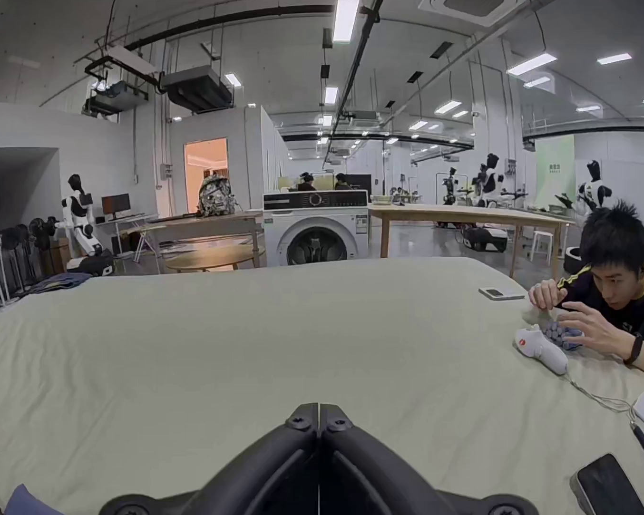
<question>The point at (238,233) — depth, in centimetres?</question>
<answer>Approx. 162.1 centimetres.</answer>
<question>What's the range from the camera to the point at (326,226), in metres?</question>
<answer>Approx. 1.484 metres.</answer>
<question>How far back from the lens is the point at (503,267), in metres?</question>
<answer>Approx. 2.994 metres.</answer>
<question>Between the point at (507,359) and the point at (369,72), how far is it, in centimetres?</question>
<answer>Approx. 892.4 centimetres.</answer>
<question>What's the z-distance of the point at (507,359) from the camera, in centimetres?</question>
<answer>Approx. 37.6 centimetres.</answer>
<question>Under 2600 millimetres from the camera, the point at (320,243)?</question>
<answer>Yes.</answer>
